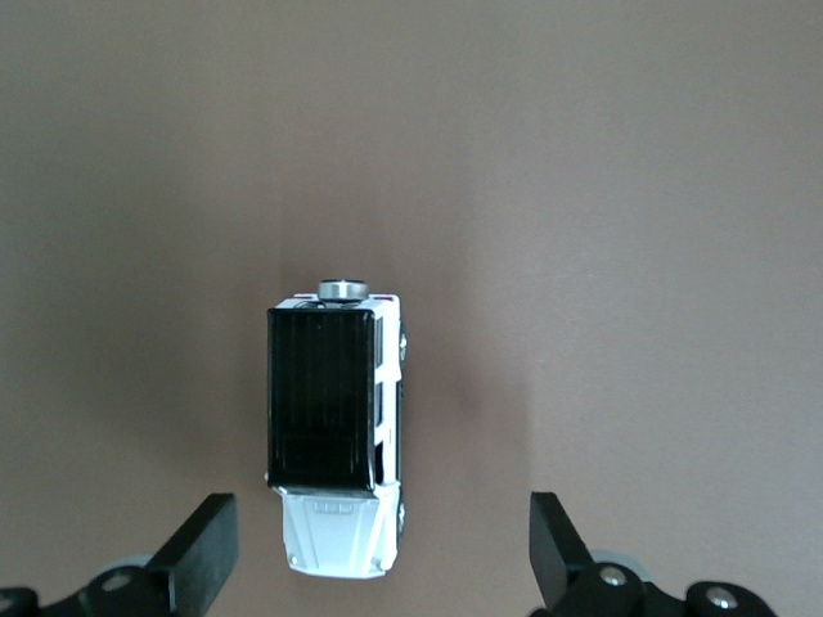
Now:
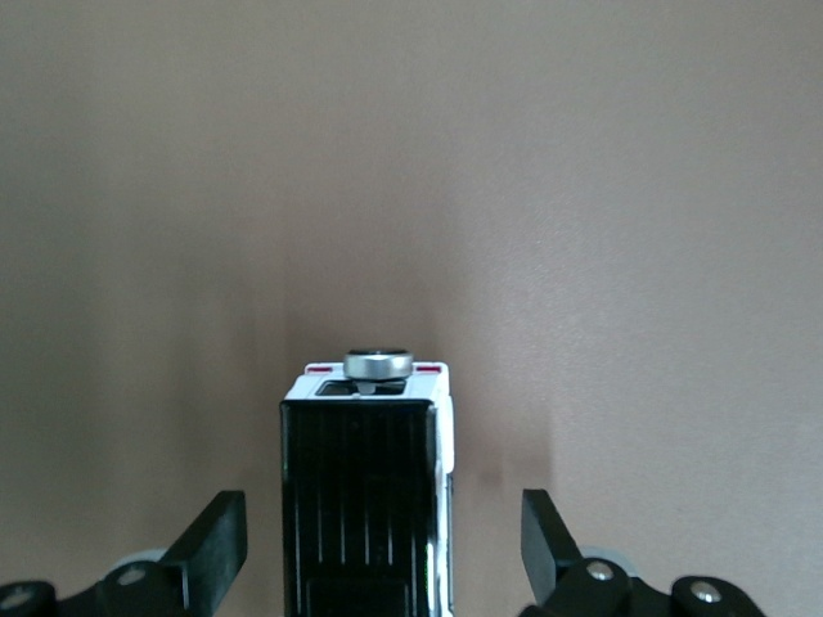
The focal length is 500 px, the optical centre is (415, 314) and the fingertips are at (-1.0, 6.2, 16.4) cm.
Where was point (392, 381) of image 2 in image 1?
[351, 302]
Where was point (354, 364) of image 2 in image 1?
[324, 288]
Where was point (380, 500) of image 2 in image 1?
[334, 379]
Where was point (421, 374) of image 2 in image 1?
[375, 300]
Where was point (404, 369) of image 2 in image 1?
[361, 294]
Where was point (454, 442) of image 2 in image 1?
[400, 357]
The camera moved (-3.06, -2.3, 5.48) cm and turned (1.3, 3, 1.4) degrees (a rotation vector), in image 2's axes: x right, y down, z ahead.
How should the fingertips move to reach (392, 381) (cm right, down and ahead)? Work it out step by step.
In image 1: (351, 302)
Lens distortion: small
With the camera's turn undone = (351, 302) rotated by (-1.3, -3, -1.4) degrees = (324, 315)
Shift in x = 324 - 392 = -68 px
Pixels from centre = 324 - 415 = -91 px
Depth = (focal length * move right - pixels from centre * move ahead) / shift = (500 * (-3.06) - (-91) * 5.48) / (-68) = (-1530 - (-498.68)) / (-68) = -1031.32 / (-68) = 15.2 cm
Right of the camera = (x - centre x) * depth / focal length = (392 - 415) * 15.2 / 500 = -0.7 cm
Down from the camera = (y - centre y) * depth / focal length = (381 - 314) * 15.2 / 500 = 2.0 cm
Offset = (right, down, depth) - fingertips = (-0.7, 2.0, 15.2) - (-1.0, 6.2, 16.4) = (0.3, -4.2, -1.2) cm
Between the fingers? no
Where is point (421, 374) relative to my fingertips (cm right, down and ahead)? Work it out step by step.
In image 1: (375, 300)
Lens distortion: small
With the camera's turn undone = (375, 300) rotated by (-1.3, -3, -1.4) degrees = (348, 313)
Shift in x = 348 - 421 = -73 px
Pixels from centre = 348 - 415 = -67 px
Depth = (focal length * move right - pixels from centre * move ahead) / shift = (500 * (-3.06) - (-67) * 5.48) / (-73) = (-1530 - (-367.16)) / (-73) = -1162.84 / (-73) = 15.9 cm
Right of the camera = (x - centre x) * depth / focal length = (421 - 415) * 15.9 / 500 = 0.2 cm
Down from the camera = (y - centre y) * depth / focal length = (374 - 314) * 15.9 / 500 = 1.9 cm
Offset = (right, down, depth) - fingertips = (0.2, 1.9, 15.9) - (-1.0, 6.2, 16.4) = (1.2, -4.3, -0.5) cm
Between the fingers? no
